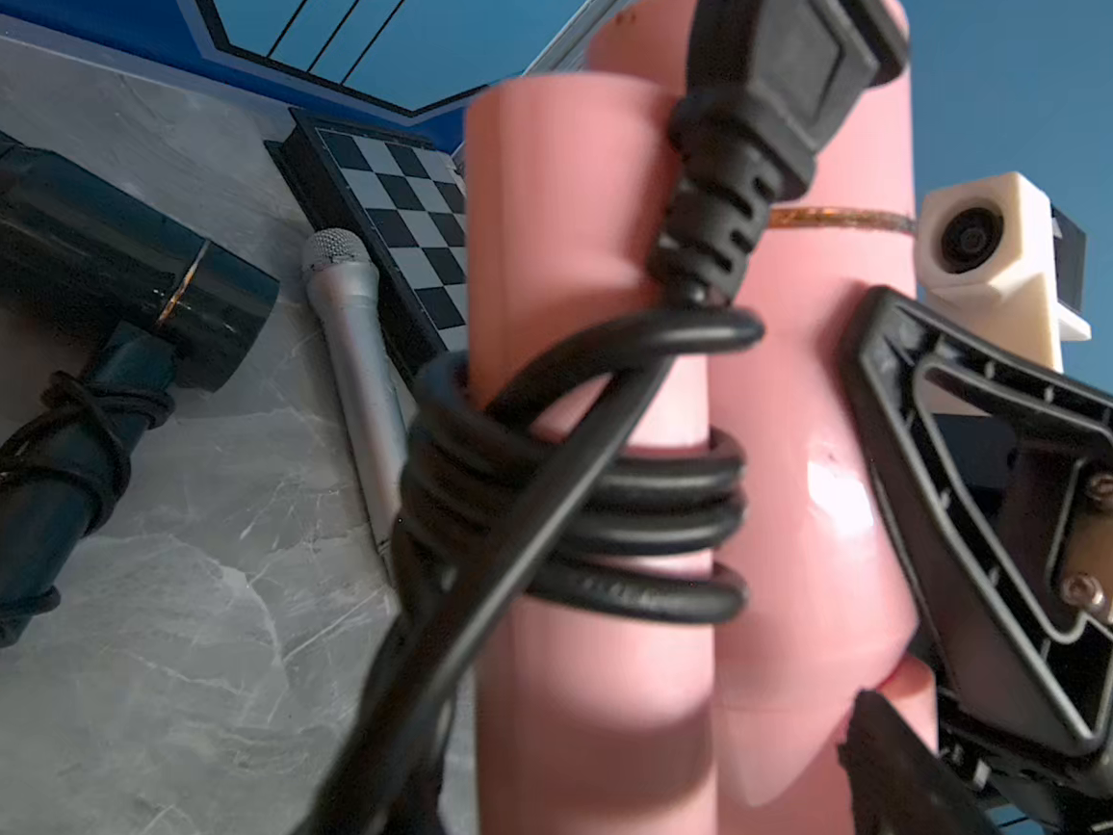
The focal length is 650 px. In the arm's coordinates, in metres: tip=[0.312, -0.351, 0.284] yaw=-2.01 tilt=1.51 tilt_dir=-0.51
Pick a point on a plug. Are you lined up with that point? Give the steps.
Plug: pixel (785, 55)
Spot straight below the gripper: (649, 728)
Offset right in the picture ≈ -0.052 m (measured parallel to the ground, though from here the point appears right of the landing spot)
Offset up in the picture ≈ 0.028 m
Picture right, in the arm's axes = (cos(yaw), sin(yaw)) = (cos(-2.01), sin(-2.01)) = (-0.425, -0.905)
Picture up, in the arm's axes = (-sin(yaw), cos(yaw)) = (0.905, -0.425)
Move = offset right · picture right + offset up · picture up = -0.052 · (-0.425, -0.905) + 0.028 · (0.905, -0.425) = (0.047, 0.035) m
New position = tip + move = (0.312, -0.351) + (0.047, 0.035) = (0.359, -0.316) m
Length of the move = √(0.047² + 0.035²) = 0.059 m
Lined up (within 0.02 m)? 0.059 ≥ 0.02, so no
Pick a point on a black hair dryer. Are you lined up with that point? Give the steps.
Black hair dryer: pixel (93, 264)
Spot straight below the gripper: (649, 728)
Offset right in the picture ≈ -0.143 m
Offset up in the picture ≈ 0.216 m
Picture right, in the arm's axes = (cos(yaw), sin(yaw)) = (cos(-2.01), sin(-2.01)) = (-0.425, -0.905)
Picture up, in the arm's axes = (-sin(yaw), cos(yaw)) = (0.905, -0.425)
Move = offset right · picture right + offset up · picture up = -0.143 · (-0.425, -0.905) + 0.216 · (0.905, -0.425) = (0.256, 0.038) m
New position = tip + move = (0.312, -0.351) + (0.256, 0.038) = (0.568, -0.313) m
Length of the move = √(0.256² + 0.038²) = 0.259 m
Lined up (within 0.02 m)? 0.259 ≥ 0.02, so no
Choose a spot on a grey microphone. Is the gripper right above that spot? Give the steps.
Grey microphone: pixel (353, 353)
Spot straight below the gripper: (649, 728)
Offset right in the picture ≈ -0.029 m
Offset up in the picture ≈ 0.304 m
Picture right, in the arm's axes = (cos(yaw), sin(yaw)) = (cos(-2.01), sin(-2.01)) = (-0.425, -0.905)
Picture up, in the arm's axes = (-sin(yaw), cos(yaw)) = (0.905, -0.425)
Move = offset right · picture right + offset up · picture up = -0.029 · (-0.425, -0.905) + 0.304 · (0.905, -0.425) = (0.287, -0.103) m
New position = tip + move = (0.312, -0.351) + (0.287, -0.103) = (0.599, -0.454) m
Length of the move = √(0.287² + (-0.103)²) = 0.305 m
Lined up (within 0.02 m)? 0.305 ≥ 0.02, so no
